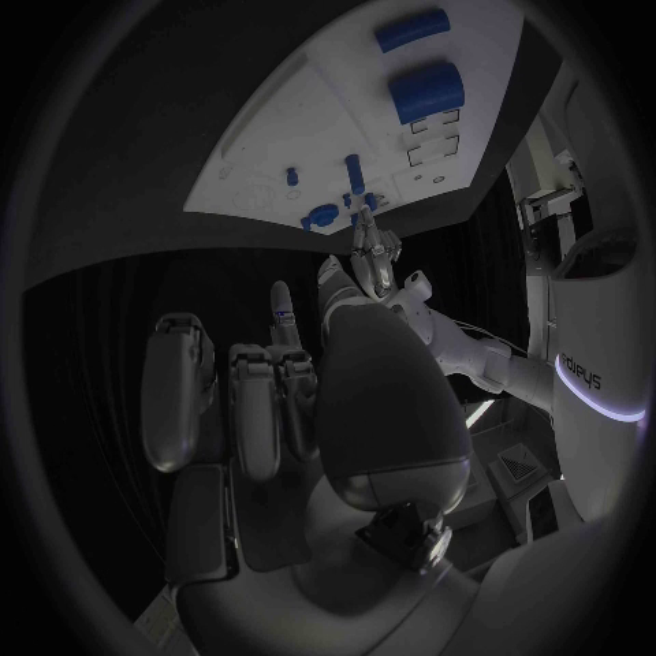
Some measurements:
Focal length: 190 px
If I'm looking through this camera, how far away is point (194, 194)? 176 millimetres.
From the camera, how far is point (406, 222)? 527 millimetres.
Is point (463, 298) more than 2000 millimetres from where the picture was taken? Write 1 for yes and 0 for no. 0
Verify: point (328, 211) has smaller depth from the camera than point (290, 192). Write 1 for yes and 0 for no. 0
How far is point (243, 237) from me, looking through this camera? 369 millimetres.
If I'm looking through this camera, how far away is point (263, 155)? 147 millimetres.
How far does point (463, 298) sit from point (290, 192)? 1381 millimetres.
